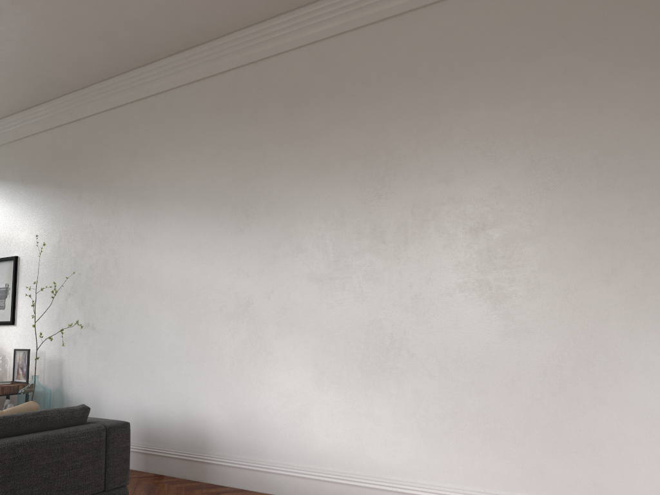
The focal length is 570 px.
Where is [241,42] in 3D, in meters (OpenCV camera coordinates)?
(-0.80, -1.96, 5.15)

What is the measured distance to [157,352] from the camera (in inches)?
212

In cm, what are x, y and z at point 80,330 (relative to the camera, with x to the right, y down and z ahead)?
(-264, 74, 604)

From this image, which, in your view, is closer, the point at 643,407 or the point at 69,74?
the point at 643,407

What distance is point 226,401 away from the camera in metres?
4.89

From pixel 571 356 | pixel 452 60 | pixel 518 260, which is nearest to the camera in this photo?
pixel 571 356

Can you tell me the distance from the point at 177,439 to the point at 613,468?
3.56 meters

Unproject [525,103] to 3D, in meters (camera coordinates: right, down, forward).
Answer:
(1.29, -1.03, 3.77)

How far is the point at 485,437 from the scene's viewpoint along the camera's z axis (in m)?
3.71

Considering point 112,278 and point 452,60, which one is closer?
point 452,60

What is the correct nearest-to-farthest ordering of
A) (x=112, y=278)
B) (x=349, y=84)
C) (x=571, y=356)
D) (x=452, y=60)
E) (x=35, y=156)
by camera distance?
1. (x=571, y=356)
2. (x=452, y=60)
3. (x=349, y=84)
4. (x=112, y=278)
5. (x=35, y=156)

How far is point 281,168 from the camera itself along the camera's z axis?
4.81 meters

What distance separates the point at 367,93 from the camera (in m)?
4.42

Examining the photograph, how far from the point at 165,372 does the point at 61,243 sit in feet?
7.14

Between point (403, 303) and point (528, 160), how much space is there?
1.29 metres

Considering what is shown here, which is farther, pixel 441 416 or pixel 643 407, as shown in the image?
pixel 441 416

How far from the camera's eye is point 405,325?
407cm

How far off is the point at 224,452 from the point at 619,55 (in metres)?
4.16

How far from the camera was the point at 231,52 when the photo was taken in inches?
205

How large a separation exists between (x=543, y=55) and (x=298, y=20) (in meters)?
2.09

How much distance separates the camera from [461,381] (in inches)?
151

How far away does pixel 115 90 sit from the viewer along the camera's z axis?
19.9ft

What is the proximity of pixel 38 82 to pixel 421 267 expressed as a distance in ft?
15.8
